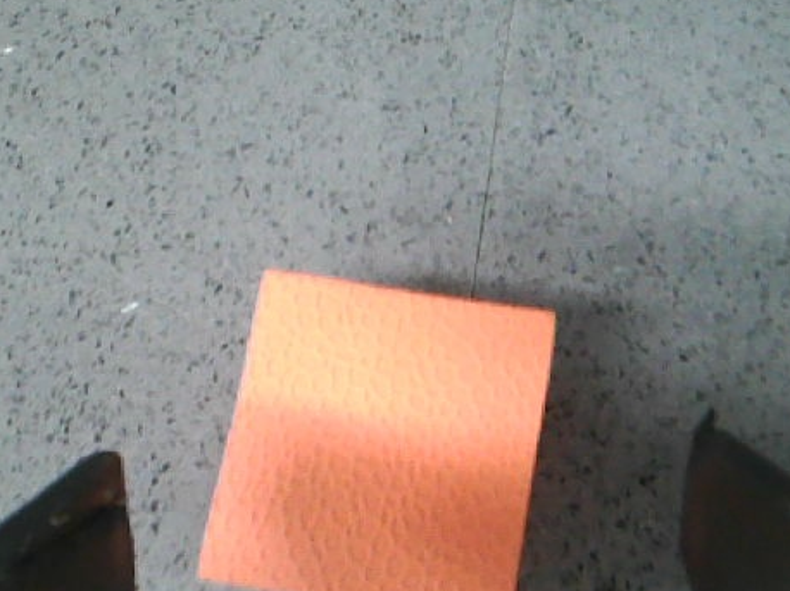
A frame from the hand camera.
Operator: gripper axis vs the orange cube: inside 4 centimetres? Answer yes or no.
Robot: Yes.
Operator: Would the orange cube remain out ahead of the end effector after it moves 2.1 centimetres forward? Answer yes or no.
Robot: Yes.
